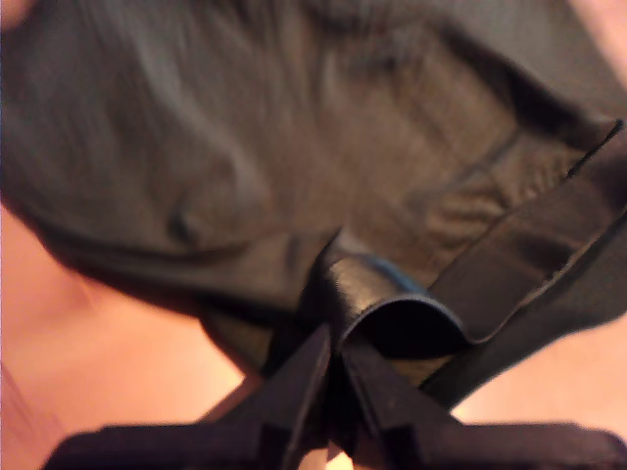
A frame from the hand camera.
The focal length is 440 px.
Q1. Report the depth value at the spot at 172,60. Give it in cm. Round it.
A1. about 24 cm

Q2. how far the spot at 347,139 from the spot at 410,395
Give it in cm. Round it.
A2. about 17 cm

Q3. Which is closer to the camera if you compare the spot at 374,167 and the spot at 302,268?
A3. the spot at 302,268

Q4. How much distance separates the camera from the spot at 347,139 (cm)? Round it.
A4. about 23 cm

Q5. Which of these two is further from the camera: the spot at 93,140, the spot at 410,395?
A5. the spot at 93,140

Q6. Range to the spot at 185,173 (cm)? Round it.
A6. about 21 cm

